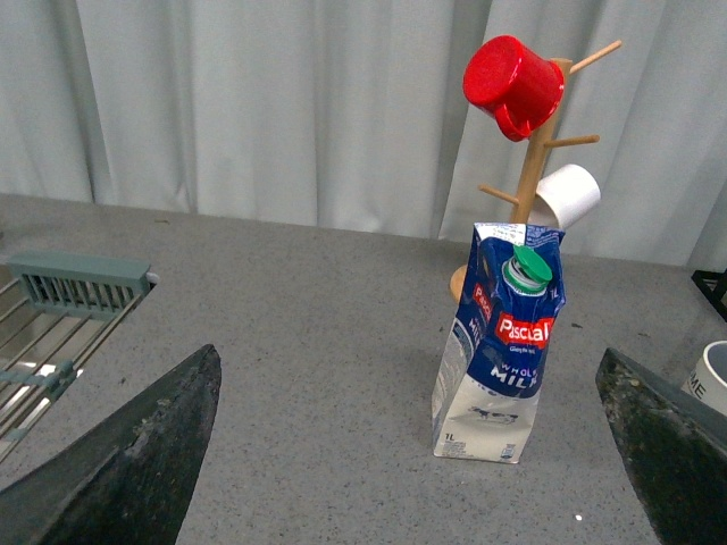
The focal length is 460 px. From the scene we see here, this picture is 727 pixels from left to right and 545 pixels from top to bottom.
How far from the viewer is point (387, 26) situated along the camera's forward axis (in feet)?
1.87

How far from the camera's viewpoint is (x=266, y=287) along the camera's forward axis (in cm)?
59.2

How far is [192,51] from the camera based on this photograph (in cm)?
61.7

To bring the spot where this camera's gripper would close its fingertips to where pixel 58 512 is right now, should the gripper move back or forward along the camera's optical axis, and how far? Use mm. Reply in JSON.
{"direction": "back", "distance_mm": 45}

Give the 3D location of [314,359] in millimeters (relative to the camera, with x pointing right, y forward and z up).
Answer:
(-53, 489, -86)

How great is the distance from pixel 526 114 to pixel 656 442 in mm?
402

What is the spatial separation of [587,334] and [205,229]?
0.56m

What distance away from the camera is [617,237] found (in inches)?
27.46

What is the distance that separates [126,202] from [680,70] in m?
0.83

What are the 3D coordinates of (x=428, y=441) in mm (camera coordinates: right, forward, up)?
(60, 411, -146)

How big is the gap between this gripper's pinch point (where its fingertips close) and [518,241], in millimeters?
247

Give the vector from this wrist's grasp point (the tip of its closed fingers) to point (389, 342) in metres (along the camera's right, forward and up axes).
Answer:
(0.019, 0.417, -0.053)

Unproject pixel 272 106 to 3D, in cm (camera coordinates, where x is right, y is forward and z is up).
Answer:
(-12.9, 64.1, 24.6)

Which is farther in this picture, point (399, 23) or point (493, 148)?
point (493, 148)

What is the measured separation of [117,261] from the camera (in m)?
0.61

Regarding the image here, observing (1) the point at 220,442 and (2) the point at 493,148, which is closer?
(1) the point at 220,442

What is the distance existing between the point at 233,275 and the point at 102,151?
336 millimetres

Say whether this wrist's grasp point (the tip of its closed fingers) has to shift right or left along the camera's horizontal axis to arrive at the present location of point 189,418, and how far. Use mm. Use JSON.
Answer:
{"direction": "left", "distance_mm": 42}

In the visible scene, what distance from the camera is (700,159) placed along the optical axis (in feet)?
2.02

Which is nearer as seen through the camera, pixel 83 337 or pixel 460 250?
pixel 83 337

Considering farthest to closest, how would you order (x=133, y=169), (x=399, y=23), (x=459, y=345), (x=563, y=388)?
(x=133, y=169) → (x=399, y=23) → (x=563, y=388) → (x=459, y=345)

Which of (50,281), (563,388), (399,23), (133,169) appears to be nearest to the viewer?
(563,388)

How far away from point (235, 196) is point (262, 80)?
191 millimetres

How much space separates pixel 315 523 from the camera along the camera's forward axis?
343 mm

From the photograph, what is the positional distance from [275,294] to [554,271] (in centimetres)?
36.8

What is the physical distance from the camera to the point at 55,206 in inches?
29.38

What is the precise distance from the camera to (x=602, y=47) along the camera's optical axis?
0.54m
